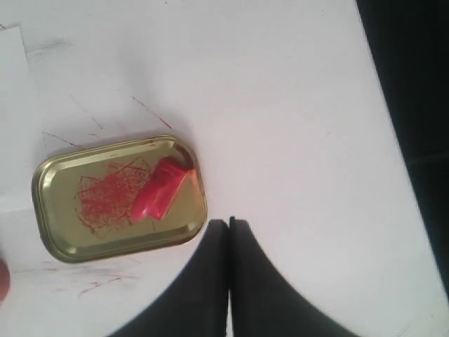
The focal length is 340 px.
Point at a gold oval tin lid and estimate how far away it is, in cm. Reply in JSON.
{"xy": [86, 189], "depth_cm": 27.8}
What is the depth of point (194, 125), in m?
0.26
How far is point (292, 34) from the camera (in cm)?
25.0
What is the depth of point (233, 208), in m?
0.27
